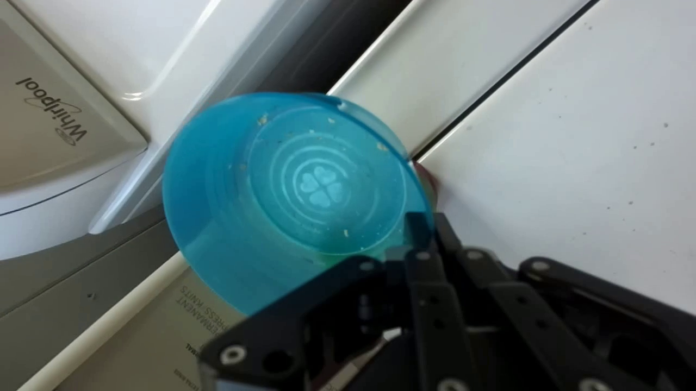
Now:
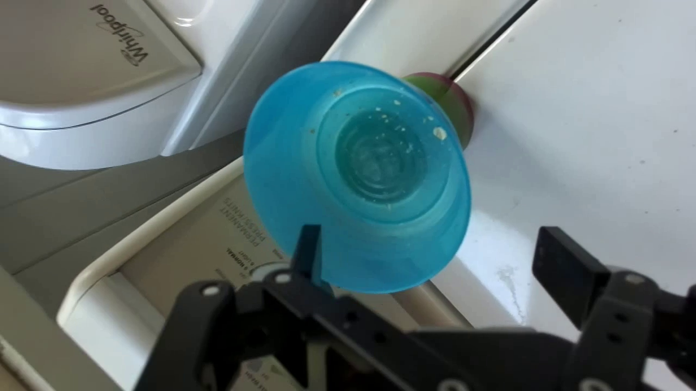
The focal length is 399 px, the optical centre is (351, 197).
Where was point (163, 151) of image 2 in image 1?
[93, 228]
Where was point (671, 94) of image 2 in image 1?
[605, 177]
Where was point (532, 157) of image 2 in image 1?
[491, 231]
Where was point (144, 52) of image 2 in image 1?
[82, 129]
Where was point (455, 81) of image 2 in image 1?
[419, 162]
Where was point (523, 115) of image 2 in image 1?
[482, 193]
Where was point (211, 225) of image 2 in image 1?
[167, 320]
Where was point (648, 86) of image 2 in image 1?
[586, 170]
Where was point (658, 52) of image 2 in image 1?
[592, 143]
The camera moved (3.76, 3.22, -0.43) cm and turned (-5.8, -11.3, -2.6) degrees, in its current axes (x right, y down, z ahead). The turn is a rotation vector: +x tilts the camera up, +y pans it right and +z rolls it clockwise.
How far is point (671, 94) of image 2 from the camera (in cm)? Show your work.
Same point in image 1: (605, 177)
Lens distortion: small
With the camera's turn undone = (605, 177) rotated by (5.8, 11.3, 2.6) degrees = (739, 145)
Parallax in x = 739 − 671 = 68 px
Pixels from centre = 739 − 351 = 388 px
Depth = (focal length × move right − pixels from centre × move ahead) / parallax = (399 × 3.76 − 388 × (-0.43)) / 68 = (1500.24 − (-166.84)) / 68 = 1667.08 / 68 = 24.5 cm
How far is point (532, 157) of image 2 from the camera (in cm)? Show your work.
Same point in image 1: (491, 231)
Lens distortion: small
With the camera's turn undone = (491, 231) rotated by (5.8, 11.3, 2.6) degrees = (585, 201)
Parallax in x = 585 − 532 = 53 px
Pixels from centre = 585 − 351 = 234 px
Depth = (focal length × move right − pixels from centre × move ahead) / parallax = (399 × 3.76 − 234 × (-0.43)) / 53 = (1500.24 − (-100.62)) / 53 = 1600.86 / 53 = 30.2 cm
